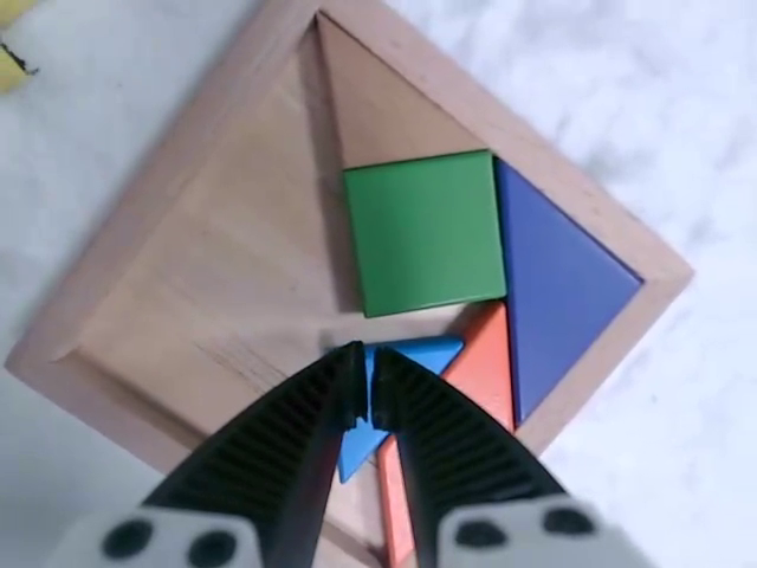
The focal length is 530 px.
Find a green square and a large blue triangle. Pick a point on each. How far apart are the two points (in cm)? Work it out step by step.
Green square: at (424, 213), depth ≈ 12.3 cm
Large blue triangle: at (569, 286), depth ≈ 12.9 cm
Difference in the image plane ≈ 3.9 cm
Depth difference = 12.9 - 12.3 = 0.6 cm
Straight-line distance = sqrt(difference in the image plane^2 + depth difference^2) = sqrt(3.9^2 + 0.6^2) = 3.9 cm
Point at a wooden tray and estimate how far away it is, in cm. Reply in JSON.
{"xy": [214, 284], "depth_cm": 13.1}
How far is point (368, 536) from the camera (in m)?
0.146
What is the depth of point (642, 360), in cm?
14.4
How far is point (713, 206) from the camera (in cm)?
13.8
